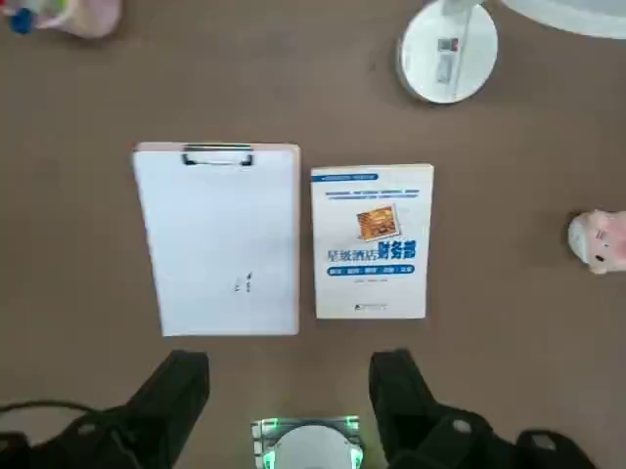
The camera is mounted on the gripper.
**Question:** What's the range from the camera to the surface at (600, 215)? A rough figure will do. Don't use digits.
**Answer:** Fifty-two centimetres

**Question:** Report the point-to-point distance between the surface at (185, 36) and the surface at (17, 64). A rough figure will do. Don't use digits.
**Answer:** Twenty-two centimetres

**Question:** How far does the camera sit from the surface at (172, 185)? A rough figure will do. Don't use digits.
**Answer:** Fifty-four centimetres

